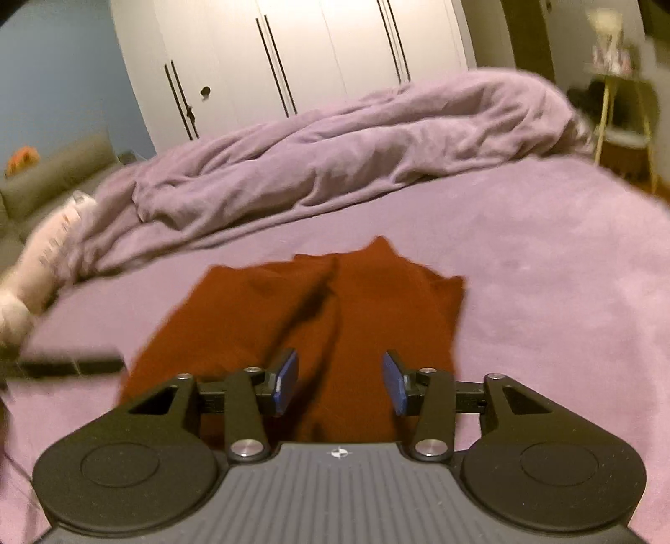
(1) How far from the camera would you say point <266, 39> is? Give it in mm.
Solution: 1591mm
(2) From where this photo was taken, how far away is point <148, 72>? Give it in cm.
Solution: 171.8cm
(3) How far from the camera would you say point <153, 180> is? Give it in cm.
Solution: 74.0cm
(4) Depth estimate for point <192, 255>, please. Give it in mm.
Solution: 572mm
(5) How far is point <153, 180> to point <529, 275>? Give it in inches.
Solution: 35.6in
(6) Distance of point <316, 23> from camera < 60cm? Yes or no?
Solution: no
